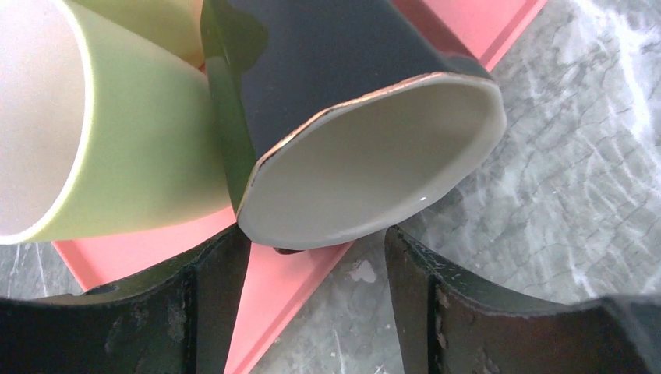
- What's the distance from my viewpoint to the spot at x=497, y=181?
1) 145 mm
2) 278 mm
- 1
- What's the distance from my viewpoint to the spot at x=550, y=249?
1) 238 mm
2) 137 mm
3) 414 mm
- 2
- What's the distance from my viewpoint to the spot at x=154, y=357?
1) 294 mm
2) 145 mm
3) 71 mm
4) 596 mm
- 3
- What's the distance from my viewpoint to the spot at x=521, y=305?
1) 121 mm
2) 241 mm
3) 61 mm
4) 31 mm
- 3
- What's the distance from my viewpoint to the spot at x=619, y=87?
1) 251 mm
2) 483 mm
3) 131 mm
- 3
